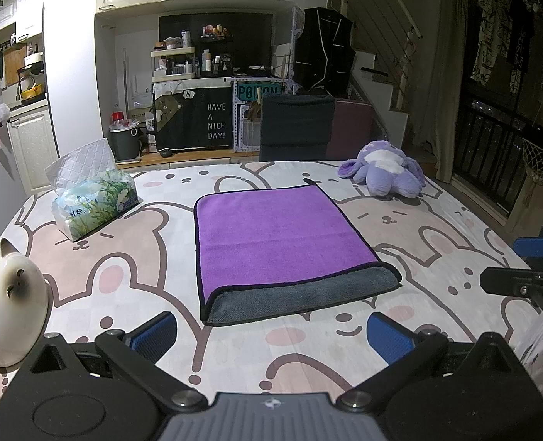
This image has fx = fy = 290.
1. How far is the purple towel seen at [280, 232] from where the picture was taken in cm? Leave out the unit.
51.4
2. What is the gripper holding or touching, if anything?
Nothing
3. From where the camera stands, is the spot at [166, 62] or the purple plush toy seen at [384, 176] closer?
purple plush toy seen at [384, 176]
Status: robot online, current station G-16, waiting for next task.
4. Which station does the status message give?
G-16
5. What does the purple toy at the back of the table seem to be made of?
It seems to be made of soft, fuzzy plush fabric.
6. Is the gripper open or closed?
Open
